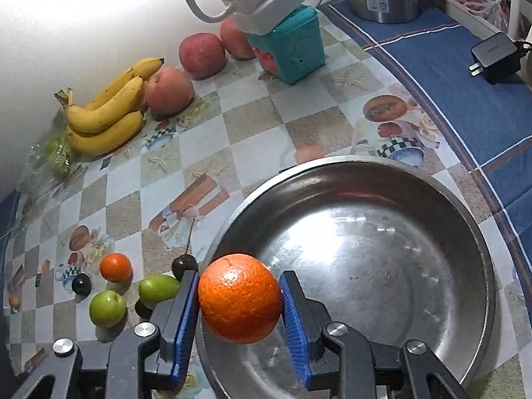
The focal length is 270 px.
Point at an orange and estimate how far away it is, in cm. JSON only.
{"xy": [239, 293], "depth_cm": 10.1}
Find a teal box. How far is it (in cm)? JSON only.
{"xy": [288, 52], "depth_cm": 27.8}
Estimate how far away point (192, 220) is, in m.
0.292
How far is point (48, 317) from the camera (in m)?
0.331
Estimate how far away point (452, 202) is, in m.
0.160
